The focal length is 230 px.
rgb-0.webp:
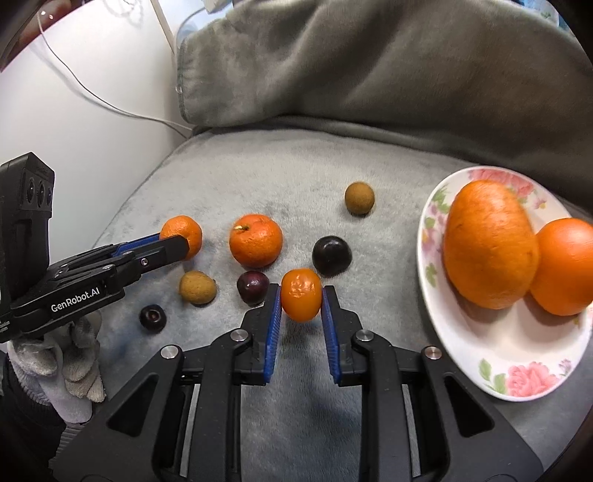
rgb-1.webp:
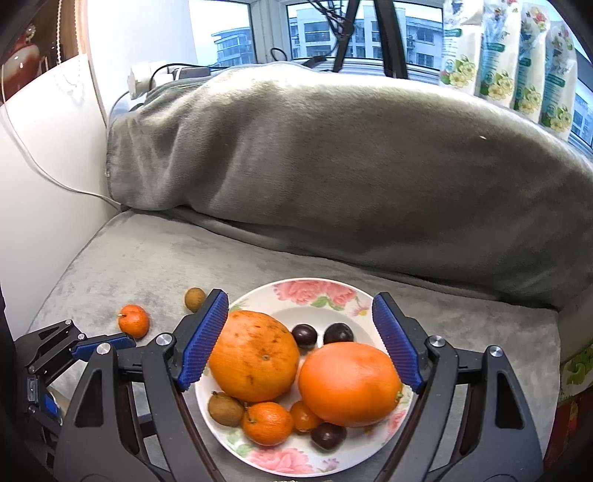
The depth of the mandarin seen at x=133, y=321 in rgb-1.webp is 7.6in.
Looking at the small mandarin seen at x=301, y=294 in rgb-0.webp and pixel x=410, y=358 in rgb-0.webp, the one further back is the small mandarin seen at x=301, y=294 in rgb-0.webp.
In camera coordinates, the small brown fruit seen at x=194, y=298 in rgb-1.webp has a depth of 8.7in.
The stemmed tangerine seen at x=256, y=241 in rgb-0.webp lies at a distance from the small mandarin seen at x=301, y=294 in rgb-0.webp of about 2.4in.
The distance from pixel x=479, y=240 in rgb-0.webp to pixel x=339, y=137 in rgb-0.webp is 8.4in.
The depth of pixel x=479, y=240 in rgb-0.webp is 3.3in.
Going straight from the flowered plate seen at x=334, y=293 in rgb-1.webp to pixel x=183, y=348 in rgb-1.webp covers 6.2in.
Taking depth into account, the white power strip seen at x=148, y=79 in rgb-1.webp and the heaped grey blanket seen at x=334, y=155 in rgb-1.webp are 12.1in apart.
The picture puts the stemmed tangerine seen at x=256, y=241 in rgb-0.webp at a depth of 6.2in.
